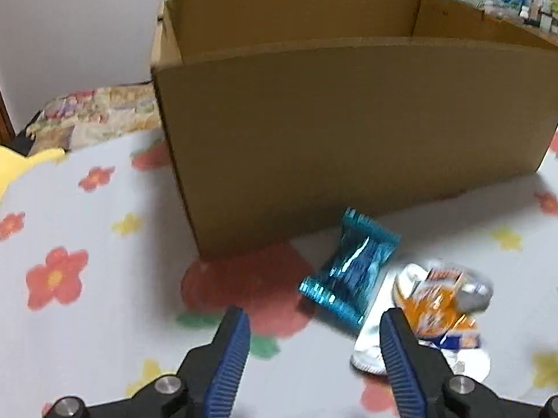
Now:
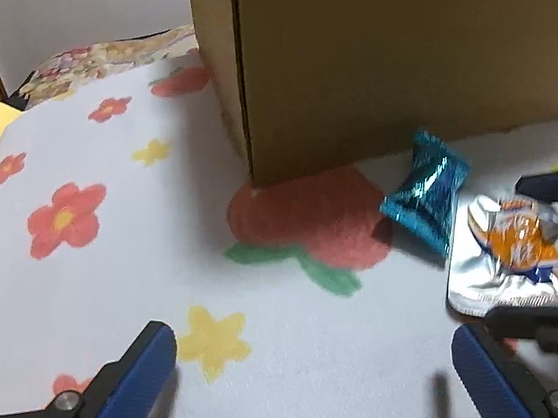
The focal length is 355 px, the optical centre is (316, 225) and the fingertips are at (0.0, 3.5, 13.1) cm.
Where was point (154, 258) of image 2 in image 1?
[122, 319]
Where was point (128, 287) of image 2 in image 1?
[101, 340]
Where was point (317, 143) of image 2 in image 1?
[252, 227]
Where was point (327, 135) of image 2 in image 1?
[260, 221]
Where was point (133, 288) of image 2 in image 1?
[104, 343]
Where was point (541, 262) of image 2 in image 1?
[450, 331]
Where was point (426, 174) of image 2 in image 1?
[347, 254]
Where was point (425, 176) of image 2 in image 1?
[346, 257]
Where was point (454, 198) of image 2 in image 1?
[376, 273]
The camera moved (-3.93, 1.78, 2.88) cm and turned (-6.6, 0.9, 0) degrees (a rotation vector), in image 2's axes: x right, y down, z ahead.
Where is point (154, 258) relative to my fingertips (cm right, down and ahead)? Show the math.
Same point in image 1: (122, 319)
Lens distortion: too large to triangulate
Depth by eye ~ 14.8 cm
Right of the camera ~ -7.4 cm
Down from the camera ~ 1.5 cm
Offset = (right, down, depth) - fingertips = (-7.4, 1.5, 14.8) - (0.0, 3.5, 13.1) = (-7.4, -2.0, 1.7) cm
Would the fingertips close on that exact spot? no
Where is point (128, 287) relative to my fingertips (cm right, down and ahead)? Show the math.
Same point in image 1: (101, 340)
Lens distortion: too large to triangulate
Depth by eye ~ 13.8 cm
Right of the camera ~ -8.3 cm
Down from the camera ~ 2.7 cm
Offset = (right, down, depth) - fingertips = (-8.3, 2.7, 13.8) - (0.0, 3.5, 13.1) = (-8.3, -0.8, 0.7) cm
Would the fingertips close on that exact spot? no
